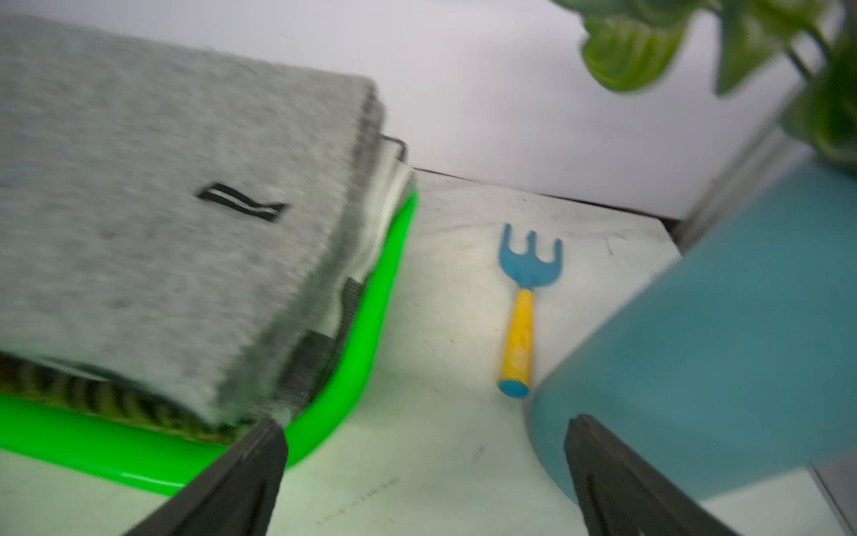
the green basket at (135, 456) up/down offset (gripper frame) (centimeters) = down 3
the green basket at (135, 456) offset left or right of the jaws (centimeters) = left 12
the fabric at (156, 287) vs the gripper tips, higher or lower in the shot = higher
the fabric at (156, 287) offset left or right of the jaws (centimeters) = left 12
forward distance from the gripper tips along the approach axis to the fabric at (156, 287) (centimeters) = 5
